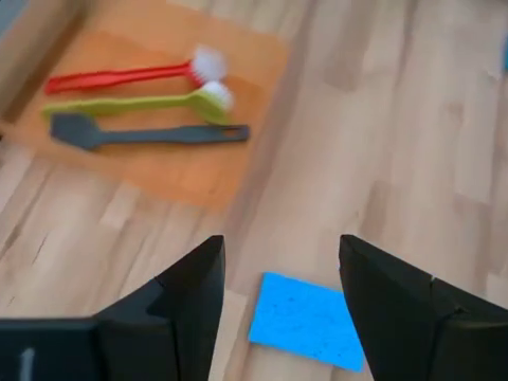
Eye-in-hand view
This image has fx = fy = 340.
Operator: If a printed copy of the photo were rotated by 180 degrees twice, where would the black brush @ <150, 133> be, right or left?
Robot: Left.
Operator: Which side should I shove the yellow-green brush @ <140, 104> from, right or left, so it slides out of the frame across the closer side edge?
Robot: Right.
Operator: Which way should a virtual pan shift the view, left or right, so that the red brush @ <134, 75> drifts toward the edge?
Robot: Right.
Operator: Say someone nudges the yellow-green brush @ <140, 104> straight toward the middle of the picture. Would it slide left or right?
Robot: Right.
Operator: To protect a centred gripper from the black brush @ <150, 133>, on which side should a bumper pad go, right or left?
Robot: Left.
